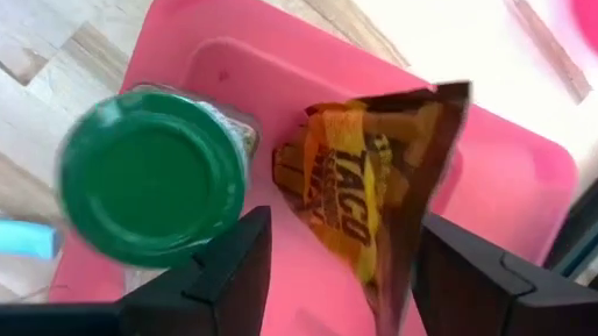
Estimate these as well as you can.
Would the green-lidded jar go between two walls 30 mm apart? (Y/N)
N.
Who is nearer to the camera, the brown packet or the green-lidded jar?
green-lidded jar
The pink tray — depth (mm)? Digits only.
192
